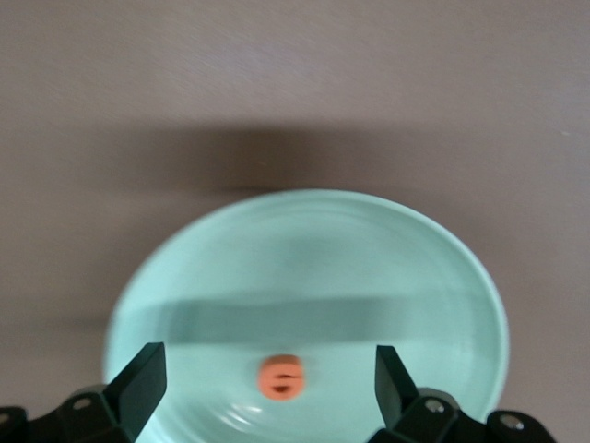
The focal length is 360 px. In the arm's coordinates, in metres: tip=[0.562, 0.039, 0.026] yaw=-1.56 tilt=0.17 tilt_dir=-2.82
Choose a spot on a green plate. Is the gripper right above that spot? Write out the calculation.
Green plate: at (316, 276)
Where the gripper would land: (273, 320)
Error right in the image ≈ 0.023 m
Error up in the image ≈ 0.025 m
Image right, in the arm's axes = (cos(yaw), sin(yaw)) = (cos(-1.56), sin(-1.56)) = (0.011, -1.000)
Image up, in the arm's axes = (-sin(yaw), cos(yaw)) = (1.000, 0.011)
Move = error right * image right + error up * image up = 0.023 * (0.011, -1.000) + 0.025 * (1.000, 0.011) = (0.025, -0.023) m
Goal = tip + move = (0.562, 0.039) + (0.025, -0.023) = (0.587, 0.016) m
Length of the move = sqrt(0.025^2 + (-0.023)^2) = 0.034 m
Lined up (within 0.02 m)? 0.034 >= 0.02, so no
